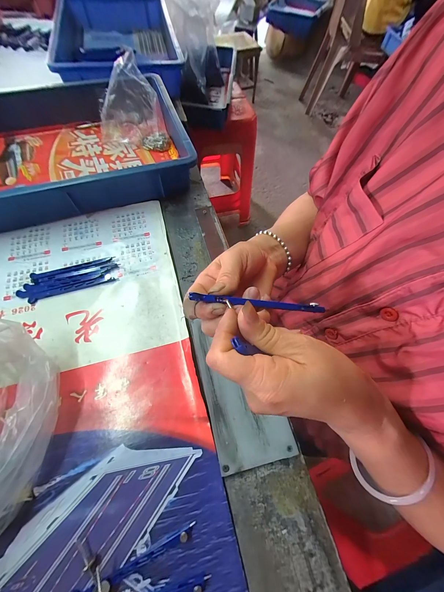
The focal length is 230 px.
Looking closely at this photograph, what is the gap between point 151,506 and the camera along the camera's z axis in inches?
9.84

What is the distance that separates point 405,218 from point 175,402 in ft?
0.99

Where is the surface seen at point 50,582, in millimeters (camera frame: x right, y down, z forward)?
(-168, 279, 222)

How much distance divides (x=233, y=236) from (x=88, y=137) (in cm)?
87.3

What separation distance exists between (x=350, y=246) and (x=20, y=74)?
1067 millimetres

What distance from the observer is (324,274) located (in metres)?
0.23

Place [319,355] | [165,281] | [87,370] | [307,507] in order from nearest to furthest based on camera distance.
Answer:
[319,355]
[307,507]
[87,370]
[165,281]

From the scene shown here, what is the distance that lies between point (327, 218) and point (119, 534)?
1.392 feet

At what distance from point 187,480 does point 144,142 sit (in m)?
0.60

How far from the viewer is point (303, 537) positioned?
245 mm

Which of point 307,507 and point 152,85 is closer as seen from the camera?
point 307,507

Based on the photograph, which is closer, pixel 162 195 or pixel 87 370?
pixel 87 370

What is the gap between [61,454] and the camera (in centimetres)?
26.4

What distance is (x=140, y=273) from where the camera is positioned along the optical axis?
14.52 inches

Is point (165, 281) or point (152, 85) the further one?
point (152, 85)

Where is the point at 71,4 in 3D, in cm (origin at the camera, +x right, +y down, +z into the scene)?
(-54.0, -104.8, 81.9)

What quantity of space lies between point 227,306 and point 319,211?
7.55 inches

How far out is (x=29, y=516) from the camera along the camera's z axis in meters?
0.24

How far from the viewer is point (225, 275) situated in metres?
0.21

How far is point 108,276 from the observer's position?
0.36 meters

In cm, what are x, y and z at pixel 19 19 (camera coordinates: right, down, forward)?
(-69.5, -94.9, 78.3)

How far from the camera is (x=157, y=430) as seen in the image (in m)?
0.28

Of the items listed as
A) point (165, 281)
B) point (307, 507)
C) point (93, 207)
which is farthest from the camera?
point (93, 207)
